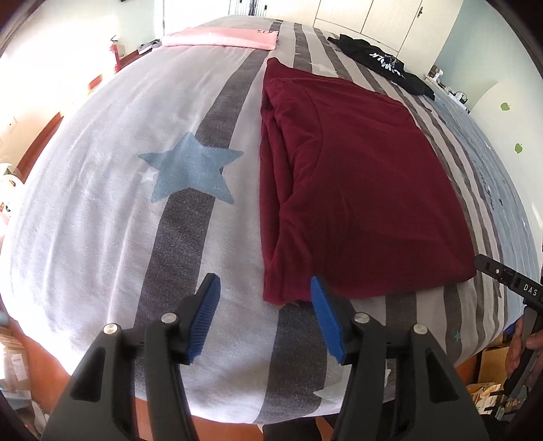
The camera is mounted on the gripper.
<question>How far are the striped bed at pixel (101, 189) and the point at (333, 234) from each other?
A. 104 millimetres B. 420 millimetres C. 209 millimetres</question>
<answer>C</answer>
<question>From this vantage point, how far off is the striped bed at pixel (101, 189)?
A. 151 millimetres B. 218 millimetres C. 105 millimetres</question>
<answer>A</answer>
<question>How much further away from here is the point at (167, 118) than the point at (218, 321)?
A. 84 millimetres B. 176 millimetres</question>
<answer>A</answer>
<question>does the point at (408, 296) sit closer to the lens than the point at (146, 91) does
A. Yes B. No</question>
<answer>A</answer>
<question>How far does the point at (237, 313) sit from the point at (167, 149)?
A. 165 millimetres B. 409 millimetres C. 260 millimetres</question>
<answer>A</answer>
